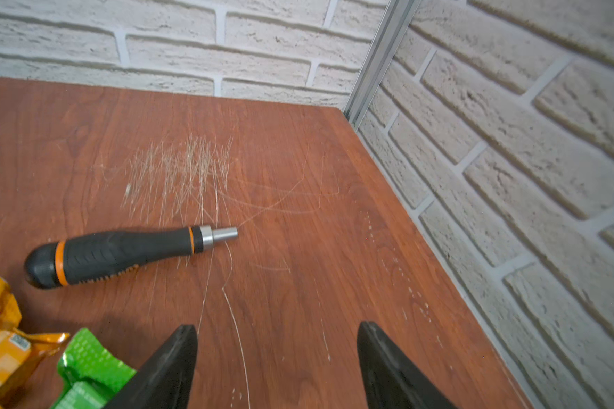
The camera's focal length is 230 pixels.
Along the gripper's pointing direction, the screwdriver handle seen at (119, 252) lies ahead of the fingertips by 0.078m.
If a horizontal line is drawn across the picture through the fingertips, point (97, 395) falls below it.
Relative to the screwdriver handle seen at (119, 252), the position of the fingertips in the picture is lower.
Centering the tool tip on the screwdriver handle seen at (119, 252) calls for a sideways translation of 0.122m left.
